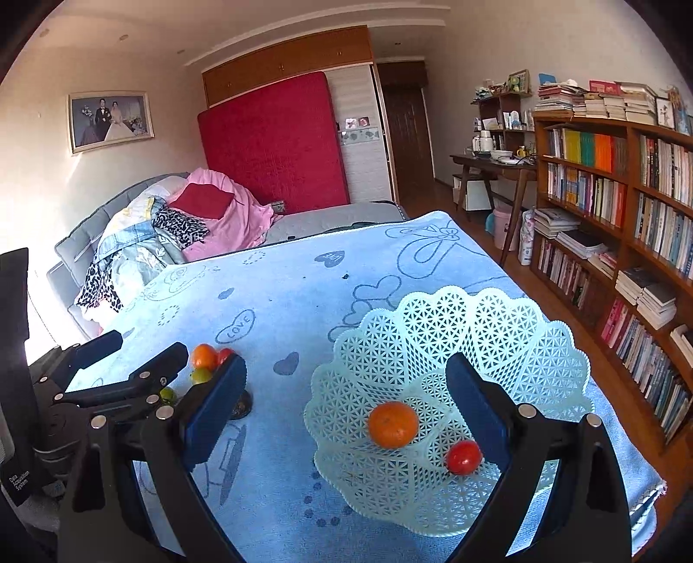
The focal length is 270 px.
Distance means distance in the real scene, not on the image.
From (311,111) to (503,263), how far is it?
2.579 meters

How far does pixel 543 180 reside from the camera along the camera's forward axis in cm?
126.9

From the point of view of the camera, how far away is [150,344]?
363 mm

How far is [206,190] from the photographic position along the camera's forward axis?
5.971 feet

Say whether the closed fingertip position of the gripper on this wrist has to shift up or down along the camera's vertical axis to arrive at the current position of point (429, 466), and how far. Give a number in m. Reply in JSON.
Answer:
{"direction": "down", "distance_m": 0.102}

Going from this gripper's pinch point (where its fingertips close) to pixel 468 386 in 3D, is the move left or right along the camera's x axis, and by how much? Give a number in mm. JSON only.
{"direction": "right", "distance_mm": 47}

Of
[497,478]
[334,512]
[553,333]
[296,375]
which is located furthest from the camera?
[296,375]

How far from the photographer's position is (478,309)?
234 millimetres

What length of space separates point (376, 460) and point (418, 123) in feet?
19.186

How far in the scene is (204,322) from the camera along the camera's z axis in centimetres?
39.9

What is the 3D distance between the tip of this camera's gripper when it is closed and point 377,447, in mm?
110

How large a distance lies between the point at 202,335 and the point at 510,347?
16.17 inches

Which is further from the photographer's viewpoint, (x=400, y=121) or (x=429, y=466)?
(x=400, y=121)

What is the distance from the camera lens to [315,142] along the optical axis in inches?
109.97

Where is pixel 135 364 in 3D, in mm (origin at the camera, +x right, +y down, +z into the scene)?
(-334, 129, 318)

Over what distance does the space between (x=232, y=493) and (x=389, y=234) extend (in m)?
0.542

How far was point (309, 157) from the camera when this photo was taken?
287.5 cm

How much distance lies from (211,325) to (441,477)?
386 mm

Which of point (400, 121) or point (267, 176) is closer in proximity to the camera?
point (267, 176)

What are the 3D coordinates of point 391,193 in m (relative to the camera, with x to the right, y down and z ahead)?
(0.648, -1.213, 3.387)

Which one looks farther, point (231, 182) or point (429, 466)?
point (231, 182)

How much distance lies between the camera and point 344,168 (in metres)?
3.180

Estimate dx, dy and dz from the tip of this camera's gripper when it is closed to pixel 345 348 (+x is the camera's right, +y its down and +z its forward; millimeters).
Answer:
(1, 22, 107)

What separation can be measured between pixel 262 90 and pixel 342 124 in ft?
3.754

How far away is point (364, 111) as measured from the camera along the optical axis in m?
2.890

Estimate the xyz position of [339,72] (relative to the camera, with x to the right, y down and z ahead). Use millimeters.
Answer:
(-49, -2661, 2570)

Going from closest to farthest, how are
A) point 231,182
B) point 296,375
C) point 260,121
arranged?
1. point 296,375
2. point 231,182
3. point 260,121
